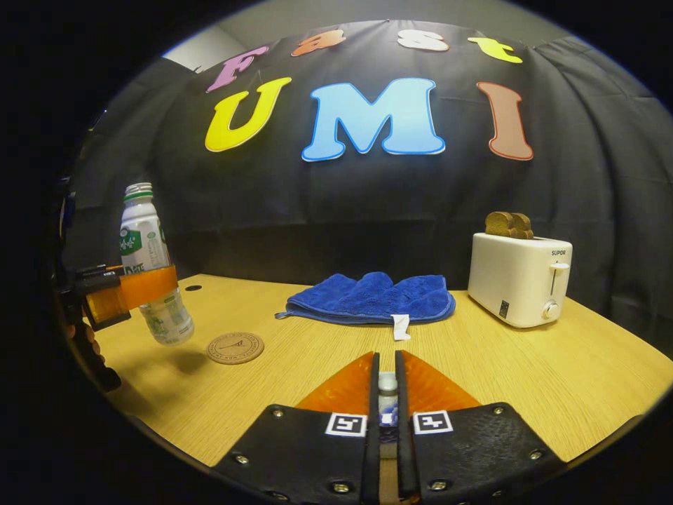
### What distance is the coaster at pixel (234, 348) from the camera at? A rough figure will do.
Maybe 235 millimetres.

### Distance from point (416, 177) to the coaster at pixel (234, 348)? A rough figure will do.
Approximately 477 millimetres.

### Need depth of the toaster at pixel (520, 278) from the camera. A rough figure will do.
Close to 215 millimetres.

